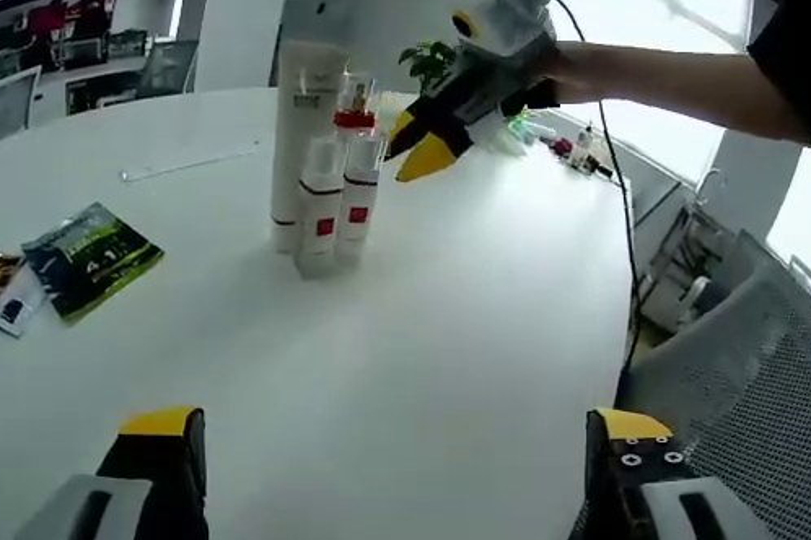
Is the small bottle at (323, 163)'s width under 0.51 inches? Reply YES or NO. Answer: NO
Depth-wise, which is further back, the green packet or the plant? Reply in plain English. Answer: Between the green packet and the plant, the one lying at greater depth is the plant.
